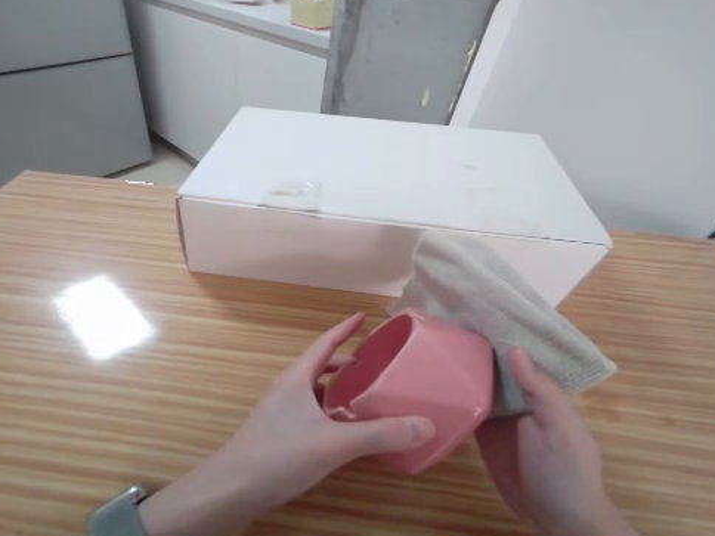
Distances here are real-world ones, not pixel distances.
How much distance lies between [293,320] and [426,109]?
1.574 ft

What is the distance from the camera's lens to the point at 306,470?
0.260 meters

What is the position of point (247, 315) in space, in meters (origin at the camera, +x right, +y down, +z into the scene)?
(-0.098, 0.052, 0.420)

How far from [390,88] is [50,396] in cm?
66.7

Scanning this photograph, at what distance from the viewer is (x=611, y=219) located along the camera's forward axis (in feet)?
2.851

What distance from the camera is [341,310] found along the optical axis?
437 mm

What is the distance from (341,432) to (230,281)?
0.755 ft

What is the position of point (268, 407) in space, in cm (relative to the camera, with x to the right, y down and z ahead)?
(-5.2, 10.1, 28.8)

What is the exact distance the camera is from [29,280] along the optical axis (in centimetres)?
41.6

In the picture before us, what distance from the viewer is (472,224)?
0.378 m

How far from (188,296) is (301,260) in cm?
11.4

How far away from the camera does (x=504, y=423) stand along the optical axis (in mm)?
305

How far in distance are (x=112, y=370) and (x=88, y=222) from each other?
21.6 cm

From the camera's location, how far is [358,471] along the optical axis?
1.166ft

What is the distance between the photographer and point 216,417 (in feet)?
1.158

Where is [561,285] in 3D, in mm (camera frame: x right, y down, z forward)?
(165, 14, 419)

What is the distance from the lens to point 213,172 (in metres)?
0.377

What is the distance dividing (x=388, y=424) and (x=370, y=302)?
191mm
